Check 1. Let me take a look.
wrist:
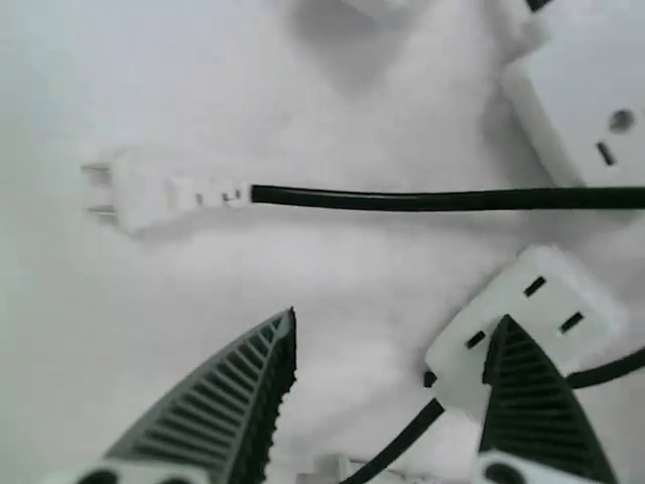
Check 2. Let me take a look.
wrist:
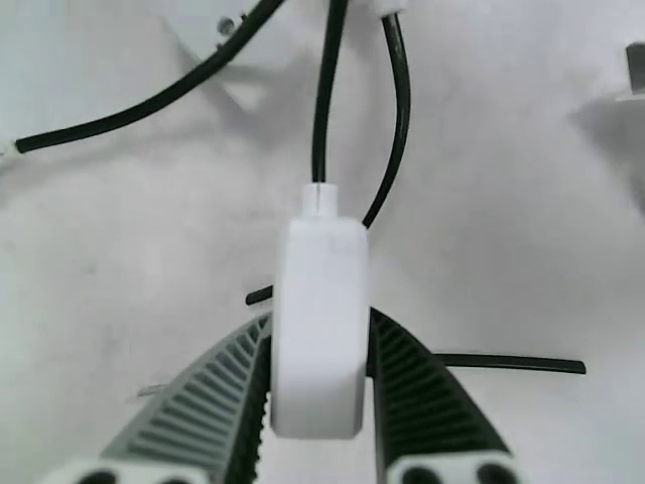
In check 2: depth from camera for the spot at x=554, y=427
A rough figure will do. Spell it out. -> Eighteen centimetres.
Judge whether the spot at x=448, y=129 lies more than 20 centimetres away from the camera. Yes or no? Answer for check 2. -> No.
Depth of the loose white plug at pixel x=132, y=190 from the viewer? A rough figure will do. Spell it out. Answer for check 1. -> Eleven centimetres.
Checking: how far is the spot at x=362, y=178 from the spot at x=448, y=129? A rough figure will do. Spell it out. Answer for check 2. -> Three centimetres.
